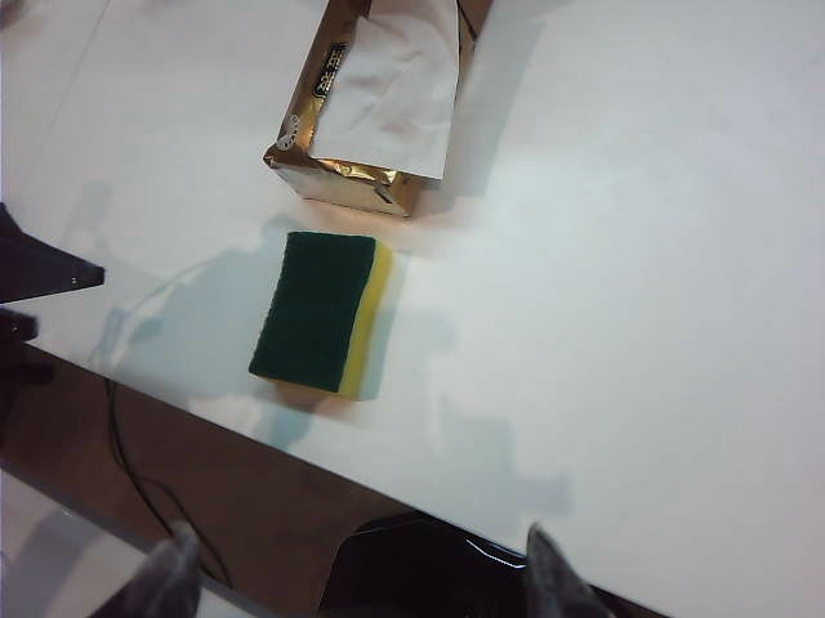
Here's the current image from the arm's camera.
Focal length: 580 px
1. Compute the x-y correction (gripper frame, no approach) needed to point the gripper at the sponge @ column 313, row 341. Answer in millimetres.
In the tool frame, pointing the fingers straight at the sponge @ column 313, row 341 calls for a shift of 64 mm to the left and 133 mm down.
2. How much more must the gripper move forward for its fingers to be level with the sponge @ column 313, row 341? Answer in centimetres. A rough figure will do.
Along the gripper's pointing direction, the sponge @ column 313, row 341 lies ahead of the fingertips by 24 cm.
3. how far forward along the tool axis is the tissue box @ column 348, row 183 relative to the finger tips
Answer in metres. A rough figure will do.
To be level with the tissue box @ column 348, row 183, the gripper must still advance 0.30 m.
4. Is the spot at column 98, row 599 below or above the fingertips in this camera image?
In the camera image, the spot at column 98, row 599 is below the fingertips.
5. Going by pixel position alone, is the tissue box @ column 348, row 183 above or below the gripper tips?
In the frame, the tissue box @ column 348, row 183 is above the gripper tips.
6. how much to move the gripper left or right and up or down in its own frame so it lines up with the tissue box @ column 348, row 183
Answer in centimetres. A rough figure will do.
The in-plane displacement from the gripper axis to the tissue box @ column 348, row 183 amounts to 4 cm to the left and 5 cm down.
